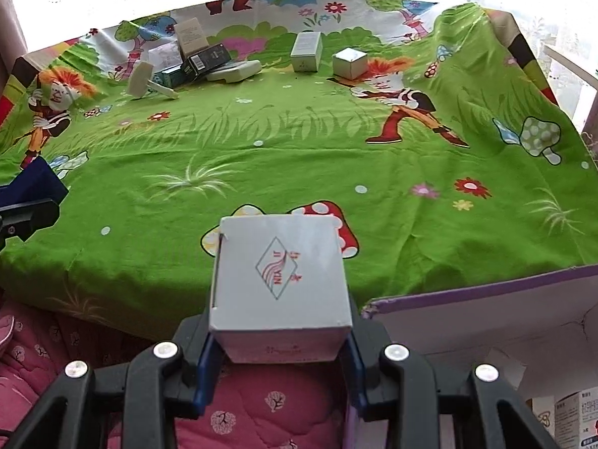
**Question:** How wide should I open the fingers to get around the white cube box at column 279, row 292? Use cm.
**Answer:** 4.1 cm.

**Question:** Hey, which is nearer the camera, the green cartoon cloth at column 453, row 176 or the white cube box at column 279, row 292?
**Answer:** The white cube box.

